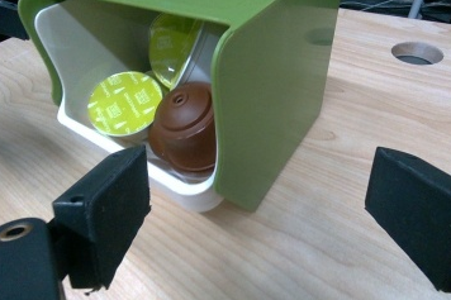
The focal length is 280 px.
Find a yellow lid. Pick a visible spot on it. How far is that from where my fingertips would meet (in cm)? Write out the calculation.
Where the fingertips would meet: pixel (251, 165), depth ≈ 11.2 cm
Yellow lid: pixel (124, 100), depth ≈ 19.2 cm
Forward = object depth - fingertip depth = 19.2 - 11.2 = 8.0 cm
Right of the fingertips ≈ -8.2 cm
Down from the fingertips ≈ -4.0 cm
Distance = √(forward² + right² + down²) = √(8.0² + (-8.2)² + (-4.0)²) = 12.1 cm
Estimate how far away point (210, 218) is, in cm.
19.0
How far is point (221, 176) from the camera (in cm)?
12.3
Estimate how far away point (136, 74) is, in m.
0.198
